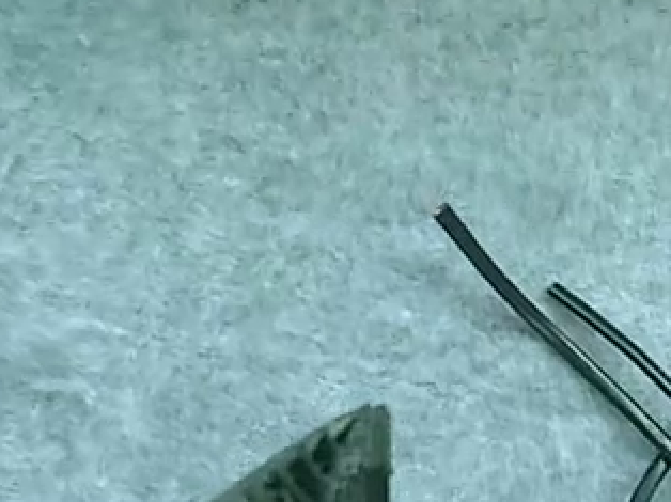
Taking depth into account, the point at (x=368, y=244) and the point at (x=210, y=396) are 2.5 inches apart.
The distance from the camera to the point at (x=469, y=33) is 11.5 inches.
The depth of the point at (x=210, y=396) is 11.2 inches.
